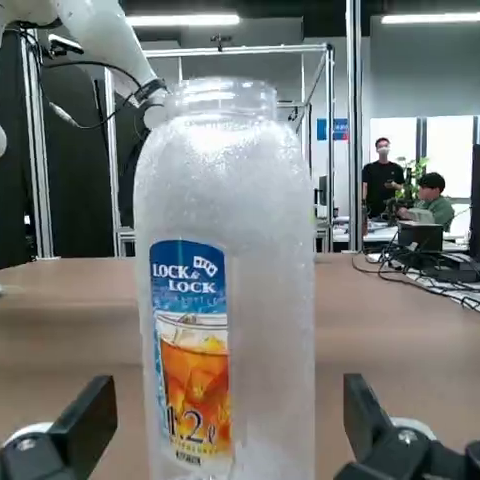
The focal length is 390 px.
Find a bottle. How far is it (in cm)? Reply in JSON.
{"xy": [225, 227], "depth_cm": 16.1}
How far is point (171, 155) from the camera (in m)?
0.163
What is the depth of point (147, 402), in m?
0.185
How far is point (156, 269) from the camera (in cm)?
16.9
